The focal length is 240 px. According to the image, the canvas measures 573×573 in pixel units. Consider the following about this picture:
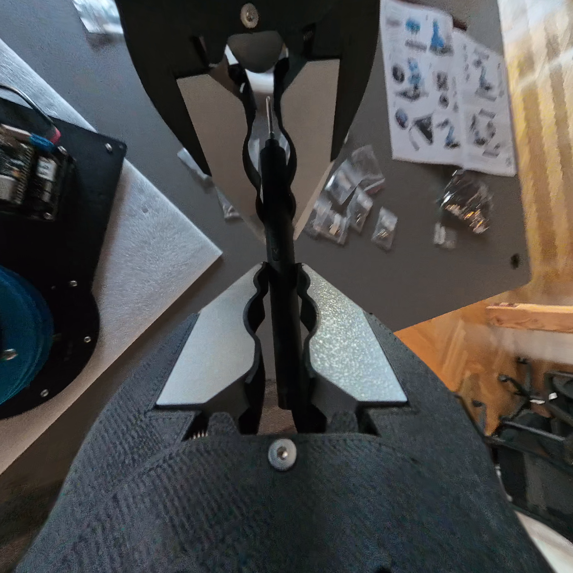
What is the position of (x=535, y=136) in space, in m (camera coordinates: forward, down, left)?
(2.860, -1.788, -2.959)

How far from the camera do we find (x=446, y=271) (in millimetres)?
484

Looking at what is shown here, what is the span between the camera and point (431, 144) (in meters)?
0.463

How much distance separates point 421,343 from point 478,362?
0.853 metres

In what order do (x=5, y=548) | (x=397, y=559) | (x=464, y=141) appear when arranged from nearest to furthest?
(x=397, y=559) < (x=5, y=548) < (x=464, y=141)

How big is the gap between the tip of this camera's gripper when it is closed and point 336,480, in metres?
0.119

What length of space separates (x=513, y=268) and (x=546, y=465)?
1.791 m

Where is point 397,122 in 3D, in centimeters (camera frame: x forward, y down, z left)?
(43.4, -29.5, -20.1)

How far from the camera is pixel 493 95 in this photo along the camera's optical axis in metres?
0.564

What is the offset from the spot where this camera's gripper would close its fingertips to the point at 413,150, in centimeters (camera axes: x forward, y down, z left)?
(29.4, -23.9, -23.8)

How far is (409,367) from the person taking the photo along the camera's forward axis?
7.3cm

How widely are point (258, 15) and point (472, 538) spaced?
0.479 feet

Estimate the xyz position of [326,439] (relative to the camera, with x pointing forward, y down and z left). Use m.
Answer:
(0.053, 0.033, -0.009)

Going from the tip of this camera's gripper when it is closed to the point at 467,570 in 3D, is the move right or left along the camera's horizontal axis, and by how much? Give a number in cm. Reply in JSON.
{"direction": "right", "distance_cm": 2.9}

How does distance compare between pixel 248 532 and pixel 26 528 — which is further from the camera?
pixel 26 528

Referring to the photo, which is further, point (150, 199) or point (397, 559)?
point (150, 199)

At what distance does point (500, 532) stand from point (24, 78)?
16.32 inches

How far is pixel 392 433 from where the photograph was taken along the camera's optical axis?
5.7 centimetres

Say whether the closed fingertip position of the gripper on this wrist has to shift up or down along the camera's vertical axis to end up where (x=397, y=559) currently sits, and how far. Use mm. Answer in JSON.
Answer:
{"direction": "down", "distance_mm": 56}

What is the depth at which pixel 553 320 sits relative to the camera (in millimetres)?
1943

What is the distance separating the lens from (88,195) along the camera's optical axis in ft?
0.781

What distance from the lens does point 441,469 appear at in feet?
0.167

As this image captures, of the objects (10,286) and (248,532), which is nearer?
(248,532)

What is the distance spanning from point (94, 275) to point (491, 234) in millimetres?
739

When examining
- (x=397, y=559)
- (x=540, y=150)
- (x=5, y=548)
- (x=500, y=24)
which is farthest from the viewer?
(x=540, y=150)

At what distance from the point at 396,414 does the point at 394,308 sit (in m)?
0.397

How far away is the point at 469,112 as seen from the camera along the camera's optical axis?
517 millimetres
